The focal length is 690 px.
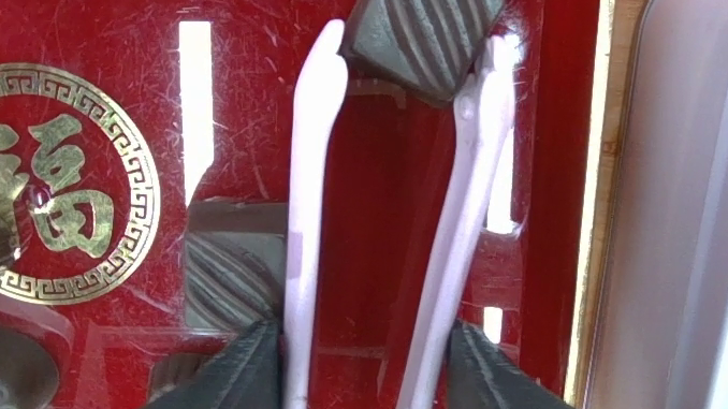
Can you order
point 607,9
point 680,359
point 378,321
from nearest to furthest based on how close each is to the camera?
point 680,359 < point 607,9 < point 378,321

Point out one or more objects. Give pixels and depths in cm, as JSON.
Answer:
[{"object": "square ridged chocolate", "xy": [421, 17], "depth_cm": 12.4}, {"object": "open tin", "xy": [682, 201], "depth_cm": 12.1}]

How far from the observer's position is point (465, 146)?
131mm

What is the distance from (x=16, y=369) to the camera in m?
0.157

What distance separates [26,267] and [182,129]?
50 millimetres

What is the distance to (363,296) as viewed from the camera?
0.160 meters

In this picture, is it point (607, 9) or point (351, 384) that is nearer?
point (607, 9)

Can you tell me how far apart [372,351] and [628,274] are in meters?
0.061

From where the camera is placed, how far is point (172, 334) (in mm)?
163

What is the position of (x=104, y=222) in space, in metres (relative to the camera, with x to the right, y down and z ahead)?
(-0.059, 0.004, 0.157)

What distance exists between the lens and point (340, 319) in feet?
0.530

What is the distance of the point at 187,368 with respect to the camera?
163 mm

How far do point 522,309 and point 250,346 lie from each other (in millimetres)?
66

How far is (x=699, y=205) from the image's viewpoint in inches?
4.54

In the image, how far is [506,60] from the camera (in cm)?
14.5

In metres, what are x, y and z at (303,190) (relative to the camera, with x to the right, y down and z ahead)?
(-0.011, -0.002, 0.127)

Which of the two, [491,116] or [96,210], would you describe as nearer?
[491,116]

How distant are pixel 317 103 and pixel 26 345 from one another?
3.80 inches
